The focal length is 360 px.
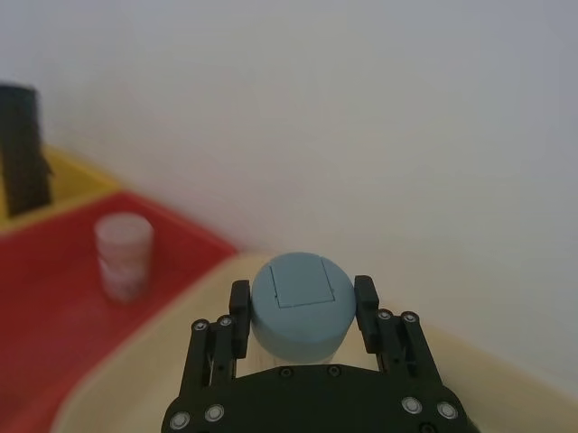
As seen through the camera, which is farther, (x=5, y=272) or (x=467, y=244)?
(x=5, y=272)

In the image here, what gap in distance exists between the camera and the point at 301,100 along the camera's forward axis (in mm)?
305

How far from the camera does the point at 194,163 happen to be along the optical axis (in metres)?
0.392

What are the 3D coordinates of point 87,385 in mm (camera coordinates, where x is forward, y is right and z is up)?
(223, -129, -107)

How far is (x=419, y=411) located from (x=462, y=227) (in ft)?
0.712

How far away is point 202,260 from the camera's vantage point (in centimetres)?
38.8

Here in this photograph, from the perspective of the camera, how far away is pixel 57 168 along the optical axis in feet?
1.469

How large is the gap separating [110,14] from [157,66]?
7.7 centimetres

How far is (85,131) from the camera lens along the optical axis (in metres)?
0.462

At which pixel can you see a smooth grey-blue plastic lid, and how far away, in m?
(301, 300), 0.157 m

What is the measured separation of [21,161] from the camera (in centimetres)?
37.8

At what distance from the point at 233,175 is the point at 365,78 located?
0.167 meters

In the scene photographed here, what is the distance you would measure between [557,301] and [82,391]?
34.2 cm

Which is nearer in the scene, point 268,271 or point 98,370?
point 268,271

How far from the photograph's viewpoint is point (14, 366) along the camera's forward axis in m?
0.287

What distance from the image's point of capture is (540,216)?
9.94 inches

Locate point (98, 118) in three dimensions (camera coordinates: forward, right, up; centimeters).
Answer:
(44.1, -24.0, 12.3)
